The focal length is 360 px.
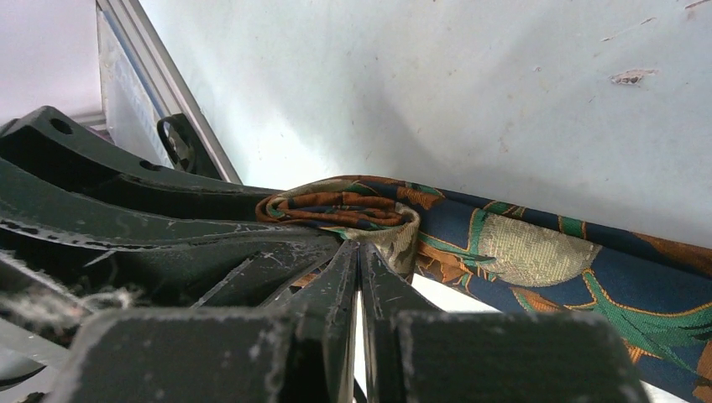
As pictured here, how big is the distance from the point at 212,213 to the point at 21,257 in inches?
2.66

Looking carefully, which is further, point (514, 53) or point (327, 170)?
point (327, 170)

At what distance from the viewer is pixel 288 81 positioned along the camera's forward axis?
0.22 m

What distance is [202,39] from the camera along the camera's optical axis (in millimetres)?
277

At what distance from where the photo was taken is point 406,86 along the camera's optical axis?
0.532ft

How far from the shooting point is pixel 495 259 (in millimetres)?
142

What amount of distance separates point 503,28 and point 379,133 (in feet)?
0.24

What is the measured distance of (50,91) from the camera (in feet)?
1.64

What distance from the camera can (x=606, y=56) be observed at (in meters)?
0.11

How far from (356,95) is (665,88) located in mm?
124

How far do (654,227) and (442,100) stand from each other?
87 mm

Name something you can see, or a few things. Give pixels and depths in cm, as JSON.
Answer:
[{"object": "roll", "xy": [336, 206], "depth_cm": 16.8}]

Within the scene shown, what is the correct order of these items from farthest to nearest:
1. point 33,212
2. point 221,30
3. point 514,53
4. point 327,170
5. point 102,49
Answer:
point 102,49
point 221,30
point 327,170
point 514,53
point 33,212

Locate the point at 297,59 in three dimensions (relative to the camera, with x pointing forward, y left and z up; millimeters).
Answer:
(208, 35, 82)

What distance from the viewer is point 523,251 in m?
0.13

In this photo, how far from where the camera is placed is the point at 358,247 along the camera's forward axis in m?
0.14

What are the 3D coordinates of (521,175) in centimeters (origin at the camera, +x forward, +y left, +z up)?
(13.8, -6.2, 1.0)
